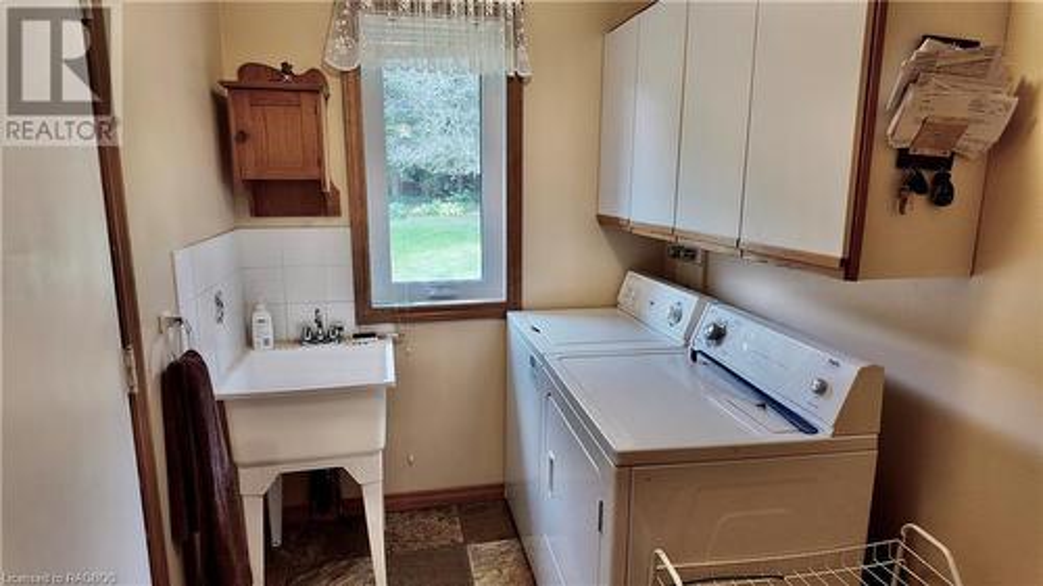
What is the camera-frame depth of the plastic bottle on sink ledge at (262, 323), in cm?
235.9
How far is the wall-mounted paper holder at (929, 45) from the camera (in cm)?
121.2
